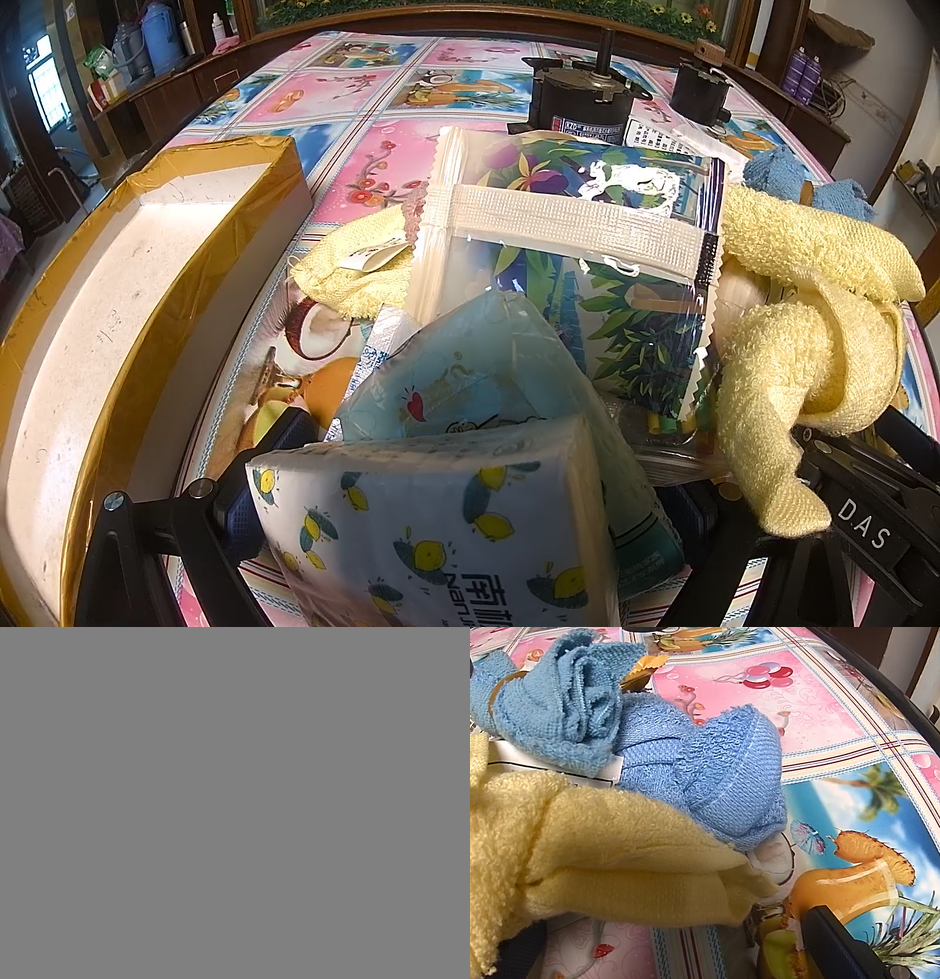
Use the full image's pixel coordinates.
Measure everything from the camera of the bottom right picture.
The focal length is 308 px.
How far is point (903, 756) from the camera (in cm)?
15.2
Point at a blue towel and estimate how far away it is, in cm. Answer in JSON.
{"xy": [639, 742], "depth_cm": 10.8}
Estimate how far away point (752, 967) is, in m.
0.10
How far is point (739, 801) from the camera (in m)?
0.10
